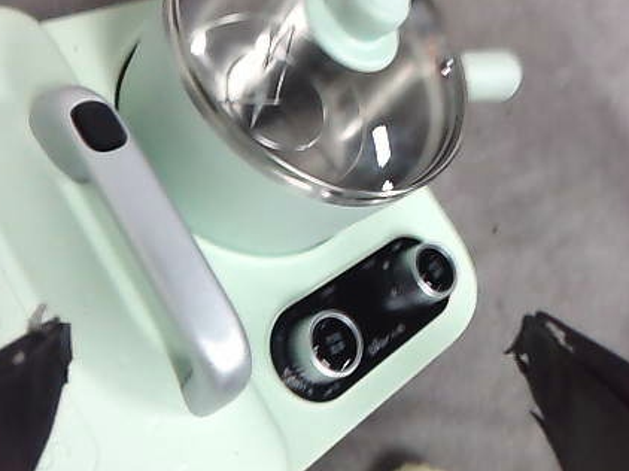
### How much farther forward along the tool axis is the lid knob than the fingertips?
18.3cm

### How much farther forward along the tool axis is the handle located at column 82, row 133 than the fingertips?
14.5cm

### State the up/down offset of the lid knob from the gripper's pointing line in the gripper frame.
3.6cm up

